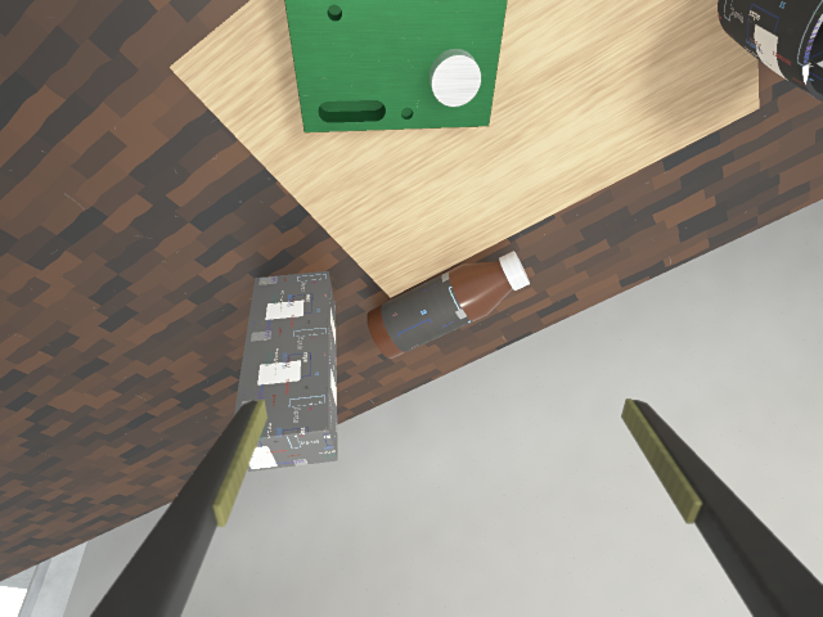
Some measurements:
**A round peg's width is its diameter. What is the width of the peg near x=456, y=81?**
0.028 m

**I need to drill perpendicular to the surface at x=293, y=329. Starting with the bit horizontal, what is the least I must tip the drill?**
0°

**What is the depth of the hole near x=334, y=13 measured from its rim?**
0.011 m

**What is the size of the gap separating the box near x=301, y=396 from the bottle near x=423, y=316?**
0.027 m

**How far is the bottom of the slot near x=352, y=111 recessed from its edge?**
0.015 m

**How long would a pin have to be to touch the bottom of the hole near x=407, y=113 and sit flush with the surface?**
0.005 m

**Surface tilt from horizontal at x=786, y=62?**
89°

